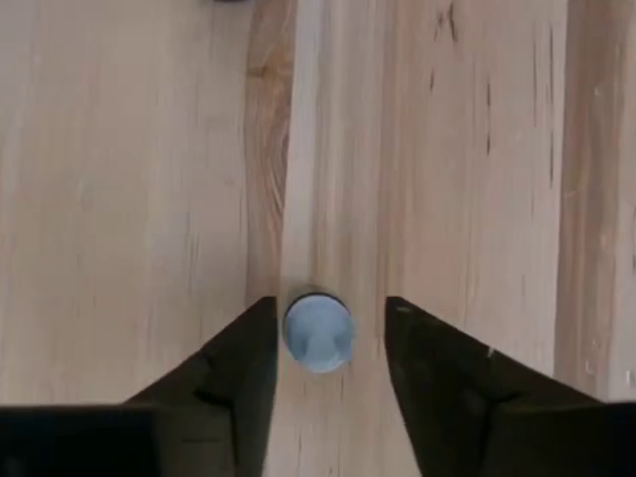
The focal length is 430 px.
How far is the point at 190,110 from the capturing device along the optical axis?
13.8 centimetres

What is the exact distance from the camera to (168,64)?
5.47 inches

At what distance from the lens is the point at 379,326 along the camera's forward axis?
137 millimetres

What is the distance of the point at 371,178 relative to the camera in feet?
0.456

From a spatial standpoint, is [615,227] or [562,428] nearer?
[562,428]

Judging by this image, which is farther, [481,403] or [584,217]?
[584,217]

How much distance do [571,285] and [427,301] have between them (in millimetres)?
46

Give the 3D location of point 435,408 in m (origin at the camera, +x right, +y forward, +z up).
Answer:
(0.021, 0.077, -0.030)

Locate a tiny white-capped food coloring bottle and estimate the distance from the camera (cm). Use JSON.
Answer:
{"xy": [318, 331], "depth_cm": 9.8}

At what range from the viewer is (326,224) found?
0.138m

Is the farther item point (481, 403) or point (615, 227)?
point (615, 227)

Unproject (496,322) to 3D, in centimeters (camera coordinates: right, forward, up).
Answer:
(5.6, 13.8, -2.6)

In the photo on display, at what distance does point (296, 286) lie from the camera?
137 millimetres

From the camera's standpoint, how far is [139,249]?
0.445 ft

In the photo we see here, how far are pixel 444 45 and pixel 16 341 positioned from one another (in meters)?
0.169

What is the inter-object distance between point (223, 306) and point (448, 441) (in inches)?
3.25

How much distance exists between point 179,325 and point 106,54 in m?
0.093

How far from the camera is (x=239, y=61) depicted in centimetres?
14.0
